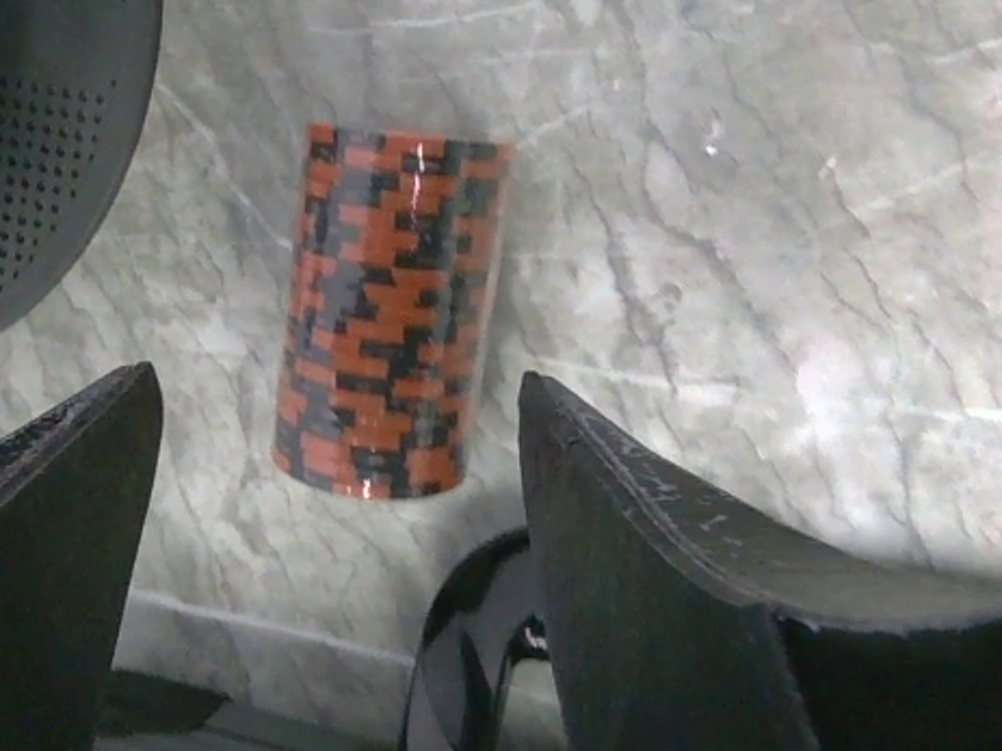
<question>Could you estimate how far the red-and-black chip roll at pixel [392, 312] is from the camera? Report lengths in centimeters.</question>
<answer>Looks like 16.3 centimeters.</answer>
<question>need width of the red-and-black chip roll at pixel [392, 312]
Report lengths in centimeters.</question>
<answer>3.6 centimeters wide.</answer>
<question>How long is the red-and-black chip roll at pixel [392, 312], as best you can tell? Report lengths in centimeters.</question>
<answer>It comes to about 6.6 centimeters.</answer>
